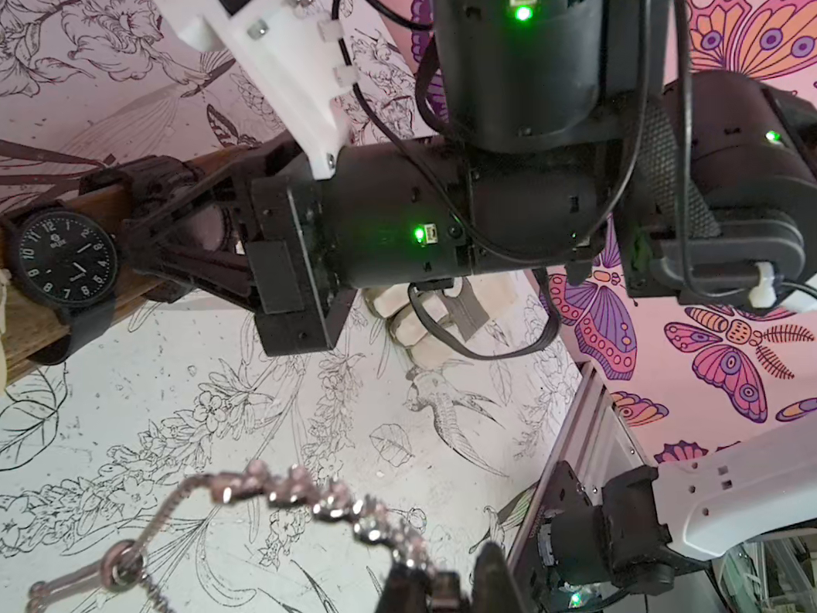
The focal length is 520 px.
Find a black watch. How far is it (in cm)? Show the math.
Position in the image: (62, 250)
Endpoints: (50, 205), (83, 346)
Span in the image = sqrt((83 - 50)^2 + (346 - 205)^2) = 145 px
Real span ≈ 5.9 cm
Depth = focal length * real span / span in the image = 520 * 5.9 / 145 = 21.2 cm
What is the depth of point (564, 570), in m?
0.502
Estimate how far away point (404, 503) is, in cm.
42.2
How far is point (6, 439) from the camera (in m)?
0.252
